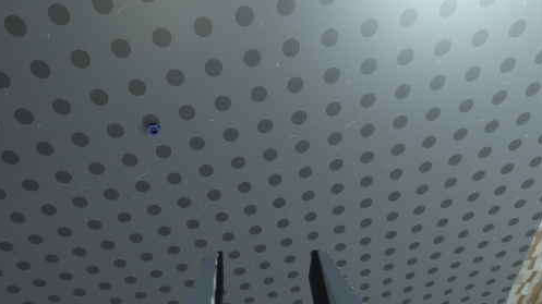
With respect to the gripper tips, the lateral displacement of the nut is eight centimetres left.
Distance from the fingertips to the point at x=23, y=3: twenty-three centimetres.
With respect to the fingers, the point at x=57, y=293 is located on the left.
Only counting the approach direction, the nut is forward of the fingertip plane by eighteen centimetres.
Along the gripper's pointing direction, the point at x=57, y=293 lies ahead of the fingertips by seventeen centimetres.
